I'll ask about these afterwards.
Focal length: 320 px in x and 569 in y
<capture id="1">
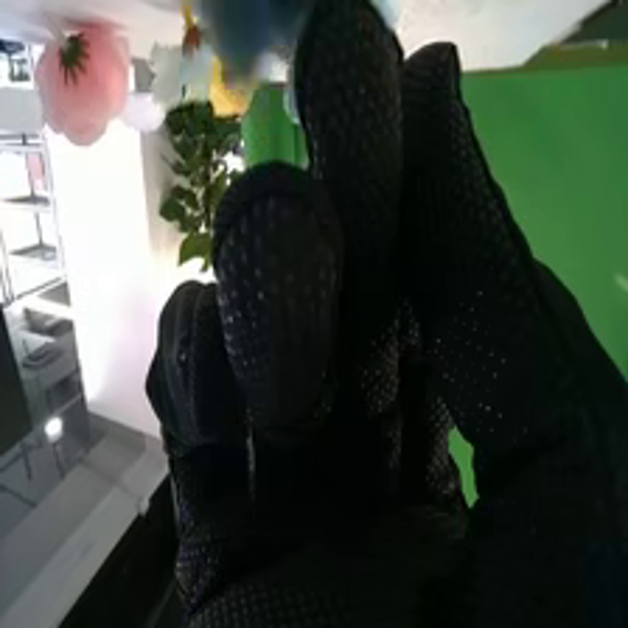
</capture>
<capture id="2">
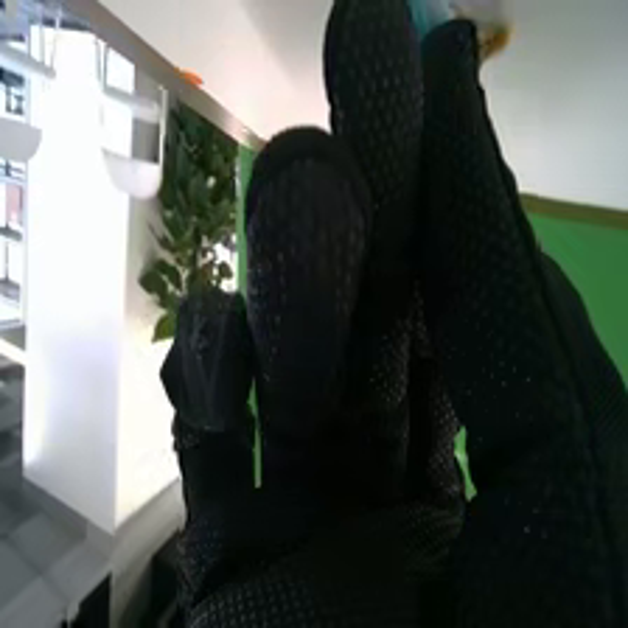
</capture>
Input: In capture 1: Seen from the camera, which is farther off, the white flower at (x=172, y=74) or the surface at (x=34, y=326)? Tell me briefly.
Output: The surface at (x=34, y=326) is further.
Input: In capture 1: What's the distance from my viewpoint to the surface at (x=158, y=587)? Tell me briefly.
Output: Roughly 287 centimeters from the viewpoint.
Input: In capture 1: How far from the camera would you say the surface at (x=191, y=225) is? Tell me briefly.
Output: The camera is 274 centimeters from the surface at (x=191, y=225).
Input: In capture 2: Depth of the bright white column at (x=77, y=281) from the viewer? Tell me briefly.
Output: I'd say 247 centimeters.
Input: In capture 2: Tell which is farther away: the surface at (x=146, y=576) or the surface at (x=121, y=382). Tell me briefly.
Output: The surface at (x=146, y=576) lies farther out.
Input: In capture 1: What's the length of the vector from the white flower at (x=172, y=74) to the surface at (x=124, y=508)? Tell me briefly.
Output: Approximately 319 centimeters.
